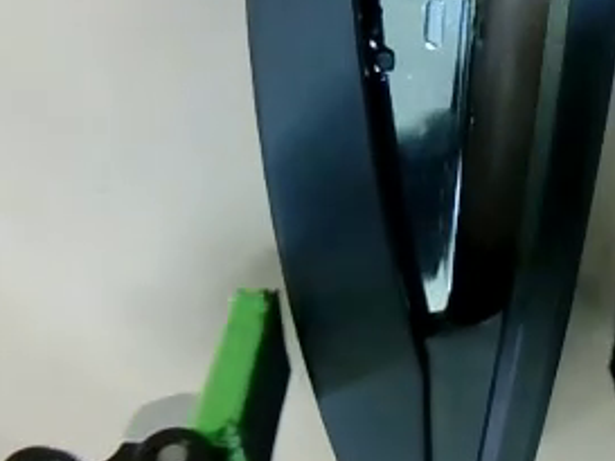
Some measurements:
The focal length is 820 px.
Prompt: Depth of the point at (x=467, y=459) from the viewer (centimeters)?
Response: 14.7cm.

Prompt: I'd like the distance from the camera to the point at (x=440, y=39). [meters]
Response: Depth: 0.115m.

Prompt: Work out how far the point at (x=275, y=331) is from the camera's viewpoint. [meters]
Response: Estimated at 0.149m.

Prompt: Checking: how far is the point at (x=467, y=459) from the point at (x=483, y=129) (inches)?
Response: My estimate is 2.4in.

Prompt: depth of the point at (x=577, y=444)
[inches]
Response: The point at (x=577, y=444) sits about 6.9in away.

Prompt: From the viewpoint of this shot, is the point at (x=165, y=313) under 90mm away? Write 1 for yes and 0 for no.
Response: 0

